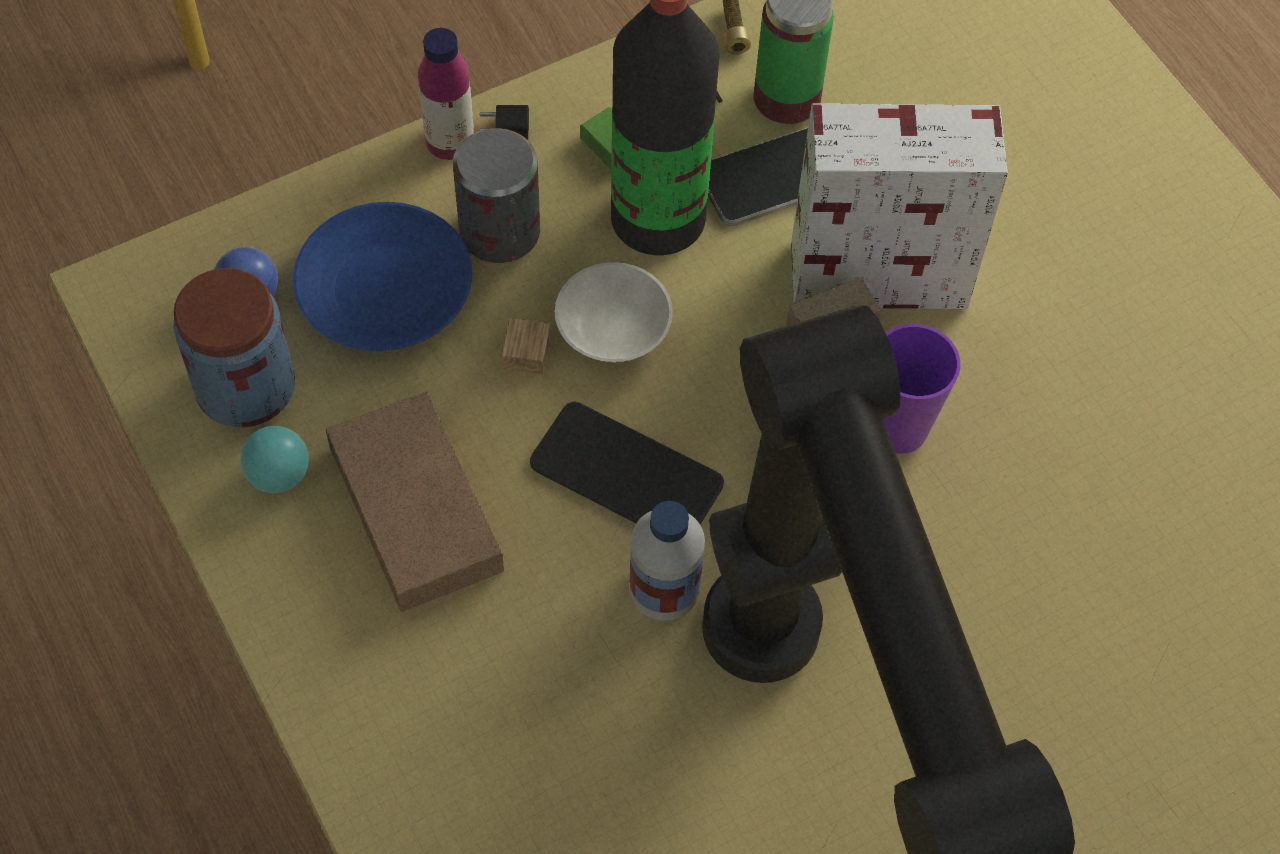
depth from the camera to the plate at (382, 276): 1.85 m
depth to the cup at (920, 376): 1.76 m
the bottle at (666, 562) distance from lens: 1.61 m
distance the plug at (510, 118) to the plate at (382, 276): 0.20 m
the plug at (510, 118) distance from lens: 1.92 m
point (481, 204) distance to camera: 1.78 m
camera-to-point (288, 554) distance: 1.72 m
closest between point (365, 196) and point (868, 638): Point (868, 638)
